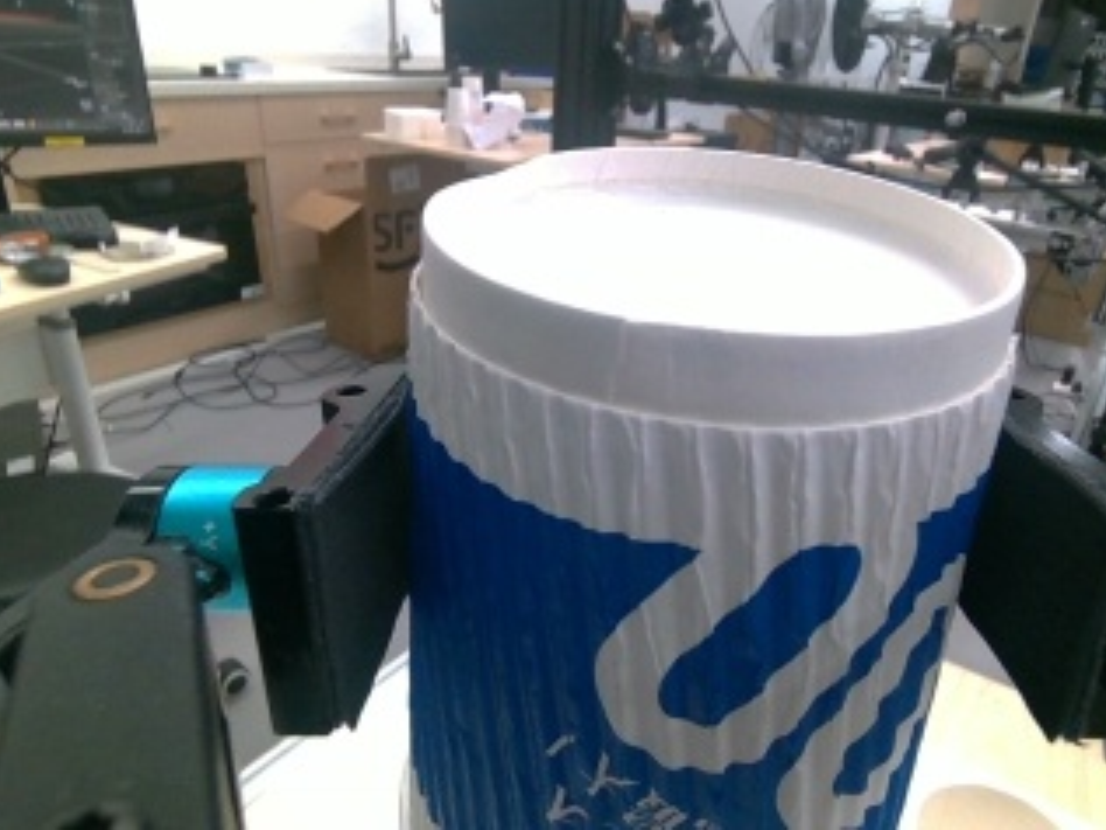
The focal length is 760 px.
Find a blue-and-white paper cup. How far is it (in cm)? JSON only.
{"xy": [712, 323], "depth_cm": 5.8}
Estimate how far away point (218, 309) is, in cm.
245.7
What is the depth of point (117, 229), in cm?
141.7
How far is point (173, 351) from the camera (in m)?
2.369
